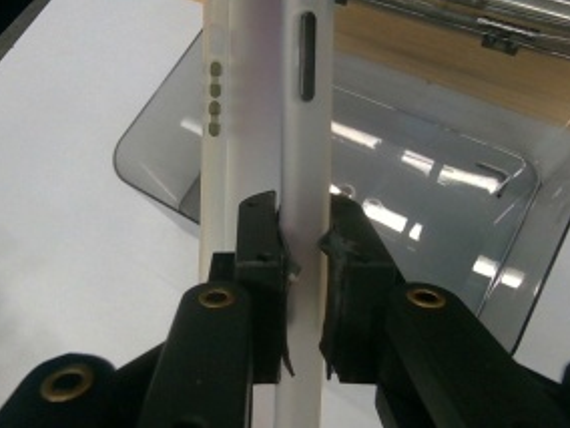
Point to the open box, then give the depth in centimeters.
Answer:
[448, 197], 31.5 centimeters

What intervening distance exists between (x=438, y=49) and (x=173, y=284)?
24.0 centimetres

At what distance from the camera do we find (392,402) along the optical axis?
0.073 m

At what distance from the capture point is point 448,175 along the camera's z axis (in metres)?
0.320

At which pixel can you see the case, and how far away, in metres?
(300, 117), 0.087 metres

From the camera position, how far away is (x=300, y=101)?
8.6 cm

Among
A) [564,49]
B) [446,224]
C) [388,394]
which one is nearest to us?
[388,394]

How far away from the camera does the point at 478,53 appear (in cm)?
26.2

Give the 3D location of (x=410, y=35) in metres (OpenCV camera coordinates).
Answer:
(0.078, -0.111, 0.276)

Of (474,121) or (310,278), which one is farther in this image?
(474,121)

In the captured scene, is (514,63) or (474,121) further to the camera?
(474,121)

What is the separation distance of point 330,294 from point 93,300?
29.3 centimetres

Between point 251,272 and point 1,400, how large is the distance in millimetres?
336

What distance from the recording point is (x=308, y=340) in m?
0.093

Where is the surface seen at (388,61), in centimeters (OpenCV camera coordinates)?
(7.6, -11.4, 32.9)

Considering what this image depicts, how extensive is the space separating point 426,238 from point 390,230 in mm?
24

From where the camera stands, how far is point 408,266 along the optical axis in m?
0.303

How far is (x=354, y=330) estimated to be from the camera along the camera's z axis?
8.1 centimetres

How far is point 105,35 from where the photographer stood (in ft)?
1.382
